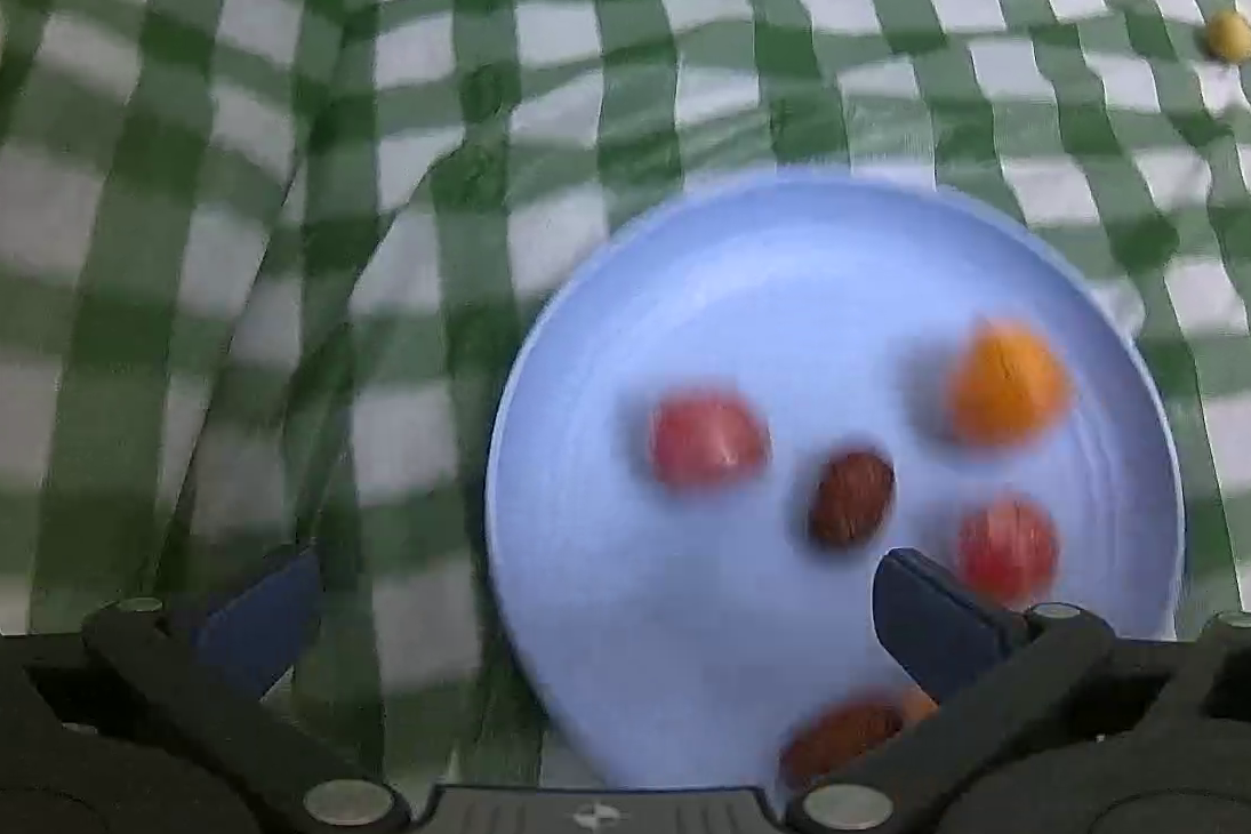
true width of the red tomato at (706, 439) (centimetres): 3.4
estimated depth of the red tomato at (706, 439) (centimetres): 22.5
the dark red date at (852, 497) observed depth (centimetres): 21.9
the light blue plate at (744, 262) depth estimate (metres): 0.262
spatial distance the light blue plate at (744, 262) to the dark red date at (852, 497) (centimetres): 8.3
